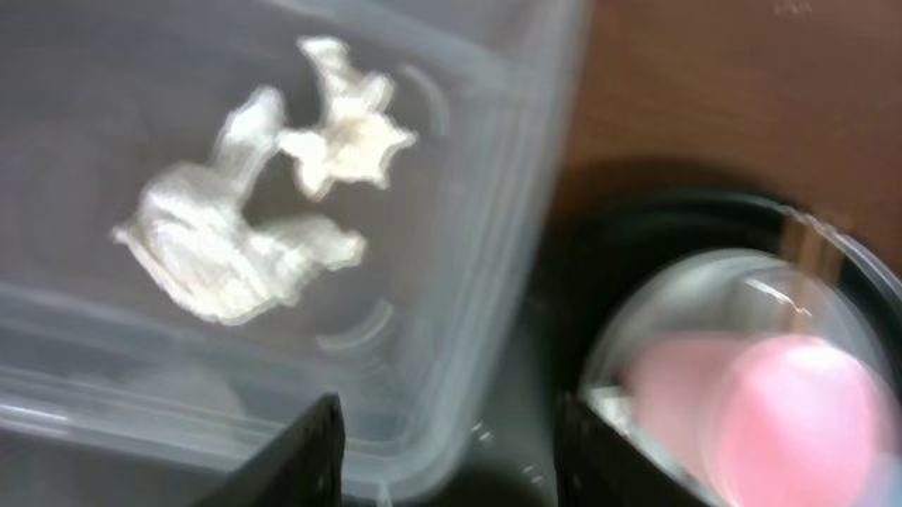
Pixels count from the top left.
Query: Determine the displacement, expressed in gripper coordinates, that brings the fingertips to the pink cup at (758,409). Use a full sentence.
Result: It's 120 mm to the right, 59 mm down and 61 mm forward in the gripper's frame.
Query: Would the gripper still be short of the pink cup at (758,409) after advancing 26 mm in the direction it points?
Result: Yes.
